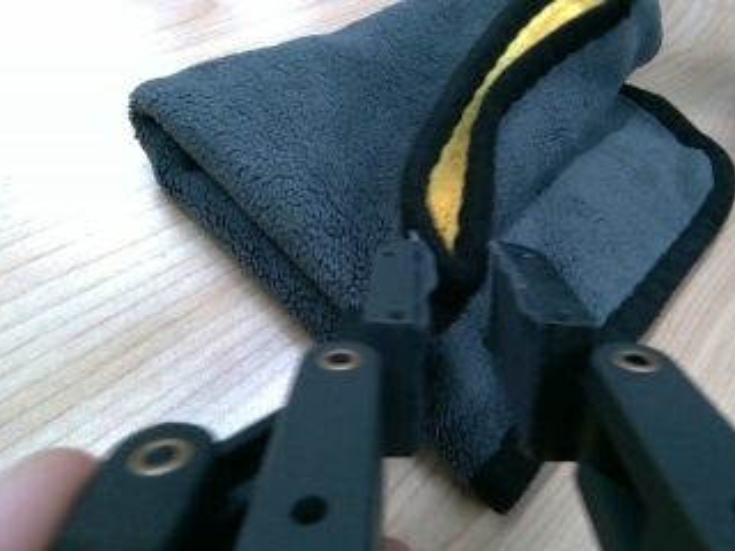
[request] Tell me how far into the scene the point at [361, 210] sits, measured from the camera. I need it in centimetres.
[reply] 11.9 cm.
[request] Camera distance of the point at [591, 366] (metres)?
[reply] 0.069 m.
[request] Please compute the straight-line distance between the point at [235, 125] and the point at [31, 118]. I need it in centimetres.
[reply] 9.2 cm.
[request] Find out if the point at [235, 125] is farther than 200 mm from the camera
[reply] No.
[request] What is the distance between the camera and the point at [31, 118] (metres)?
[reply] 0.177 m.
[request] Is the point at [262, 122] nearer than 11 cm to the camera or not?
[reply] No.
